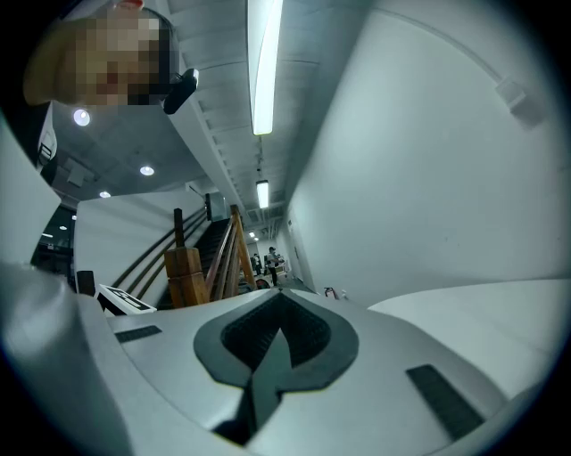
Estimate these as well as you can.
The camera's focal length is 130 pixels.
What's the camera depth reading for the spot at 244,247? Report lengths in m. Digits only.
2.65
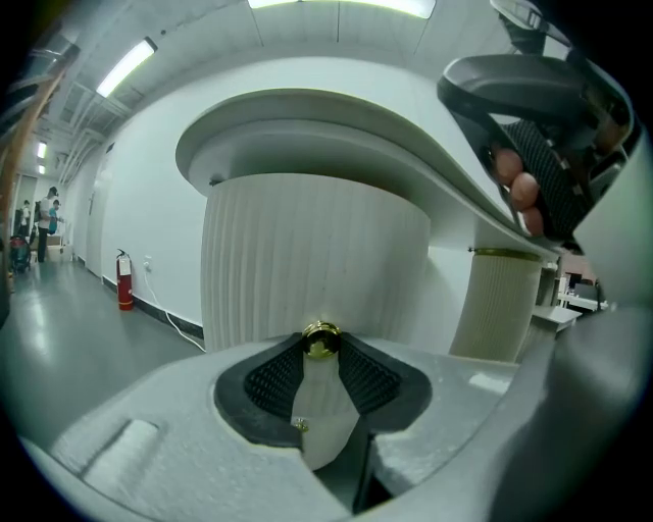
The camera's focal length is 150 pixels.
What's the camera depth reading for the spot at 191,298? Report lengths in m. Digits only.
0.74
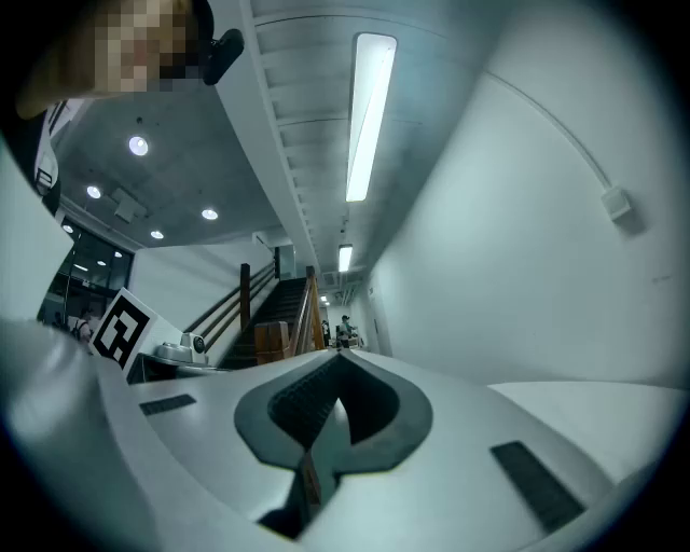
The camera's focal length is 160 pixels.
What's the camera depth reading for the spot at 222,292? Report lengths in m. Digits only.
2.23
